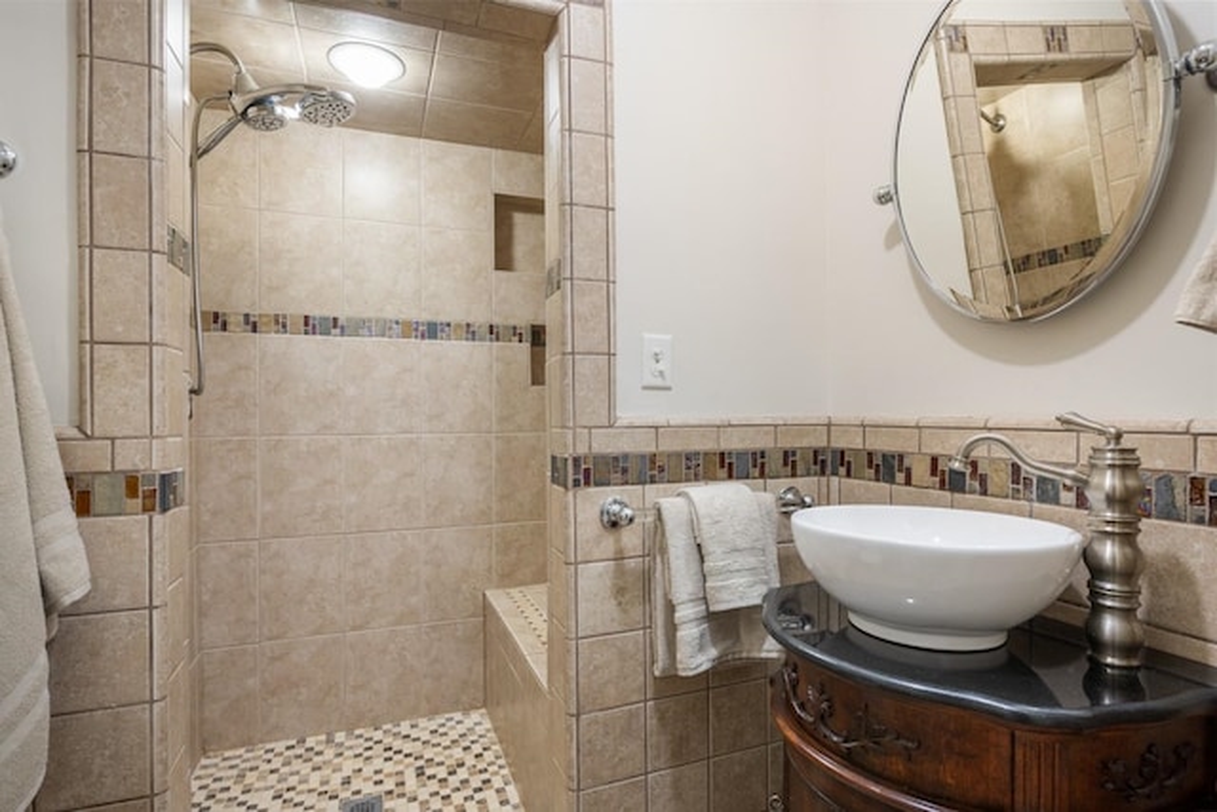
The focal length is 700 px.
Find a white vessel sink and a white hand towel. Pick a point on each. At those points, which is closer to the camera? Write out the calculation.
White vessel sink: pixel (936, 569), depth ≈ 95.3 cm
White hand towel: pixel (689, 607), depth ≈ 135.0 cm
Compare the depths: 95.3 < 135.0
Closer: white vessel sink
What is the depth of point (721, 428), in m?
1.52
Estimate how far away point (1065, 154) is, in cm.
117.5
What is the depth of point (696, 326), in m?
1.53
